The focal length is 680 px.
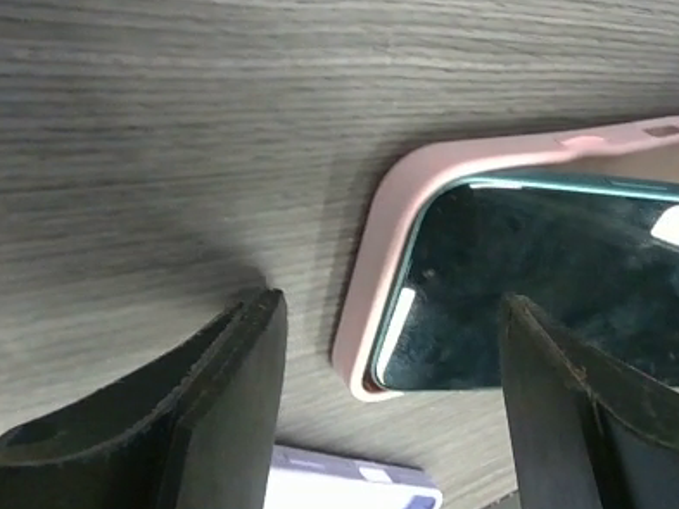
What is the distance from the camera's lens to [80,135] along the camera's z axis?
0.11 metres

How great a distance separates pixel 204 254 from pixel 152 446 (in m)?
0.07

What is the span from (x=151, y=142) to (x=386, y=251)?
0.187 ft

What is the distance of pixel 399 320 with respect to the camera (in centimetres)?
16.3

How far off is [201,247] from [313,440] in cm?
9.0

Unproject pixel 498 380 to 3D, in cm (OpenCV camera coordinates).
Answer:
(4.5, 3.6, 19.1)

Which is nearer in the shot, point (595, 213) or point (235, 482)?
point (235, 482)

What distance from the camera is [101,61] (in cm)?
10.3

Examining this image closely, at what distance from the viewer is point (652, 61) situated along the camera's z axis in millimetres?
179

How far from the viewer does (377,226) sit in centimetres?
15.2

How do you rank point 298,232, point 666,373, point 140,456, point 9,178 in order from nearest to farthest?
1. point 140,456
2. point 9,178
3. point 298,232
4. point 666,373

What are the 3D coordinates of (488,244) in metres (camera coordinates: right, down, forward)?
(0.035, -0.002, 0.157)

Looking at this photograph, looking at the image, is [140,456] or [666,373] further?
[666,373]

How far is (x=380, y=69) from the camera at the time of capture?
131 mm

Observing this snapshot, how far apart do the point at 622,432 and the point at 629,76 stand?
137 mm

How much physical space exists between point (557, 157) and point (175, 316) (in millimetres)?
94

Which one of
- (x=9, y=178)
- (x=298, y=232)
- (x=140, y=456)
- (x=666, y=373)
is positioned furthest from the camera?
(x=666, y=373)

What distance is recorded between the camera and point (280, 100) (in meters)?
0.12

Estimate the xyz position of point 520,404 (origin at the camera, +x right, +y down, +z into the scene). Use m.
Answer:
(0.032, 0.027, 0.120)

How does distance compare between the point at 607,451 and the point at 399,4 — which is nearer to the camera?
the point at 607,451

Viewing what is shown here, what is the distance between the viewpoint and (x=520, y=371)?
11.9cm

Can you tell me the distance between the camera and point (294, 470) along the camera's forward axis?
185 mm

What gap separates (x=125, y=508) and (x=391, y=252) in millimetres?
93
